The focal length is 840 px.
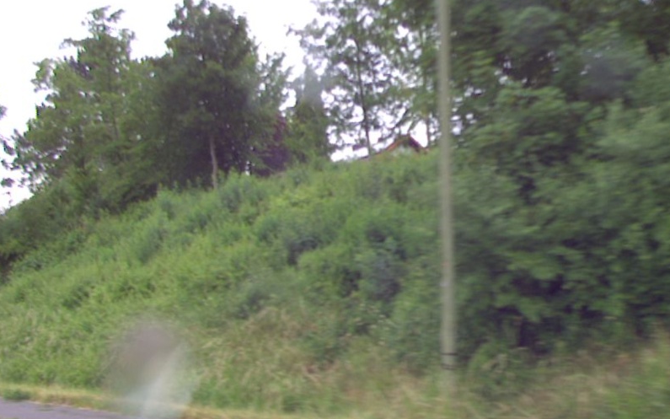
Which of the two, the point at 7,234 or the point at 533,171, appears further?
the point at 7,234

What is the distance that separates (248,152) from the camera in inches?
1417

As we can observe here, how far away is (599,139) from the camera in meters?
11.2

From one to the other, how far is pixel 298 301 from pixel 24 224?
1984 cm

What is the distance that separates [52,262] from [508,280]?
23.9 meters

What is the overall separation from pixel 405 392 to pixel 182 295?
7.47 metres

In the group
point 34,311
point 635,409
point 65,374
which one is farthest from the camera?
point 34,311

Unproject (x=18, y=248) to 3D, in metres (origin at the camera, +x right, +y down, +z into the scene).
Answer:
(-11.48, 1.45, 31.47)

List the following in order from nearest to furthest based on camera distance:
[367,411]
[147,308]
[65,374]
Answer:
[367,411] < [65,374] < [147,308]

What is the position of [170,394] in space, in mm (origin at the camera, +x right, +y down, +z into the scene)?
(-2665, 2941, 13643)

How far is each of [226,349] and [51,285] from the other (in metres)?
12.3

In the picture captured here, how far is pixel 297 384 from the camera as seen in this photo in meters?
12.4

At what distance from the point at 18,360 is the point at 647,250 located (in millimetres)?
15453

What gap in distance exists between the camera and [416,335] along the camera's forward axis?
11.7 m

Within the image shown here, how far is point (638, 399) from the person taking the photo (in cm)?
834

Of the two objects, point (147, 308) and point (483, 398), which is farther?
point (147, 308)

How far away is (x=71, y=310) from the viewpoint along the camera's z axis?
21.6m

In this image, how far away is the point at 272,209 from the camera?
20.6 metres

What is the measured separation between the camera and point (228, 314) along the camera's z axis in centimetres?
1649

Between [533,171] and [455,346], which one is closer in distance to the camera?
[455,346]

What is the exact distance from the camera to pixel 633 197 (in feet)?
32.2

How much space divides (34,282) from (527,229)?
61.8 ft

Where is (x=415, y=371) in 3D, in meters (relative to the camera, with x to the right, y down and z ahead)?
(1.12, 2.19, 11.54)
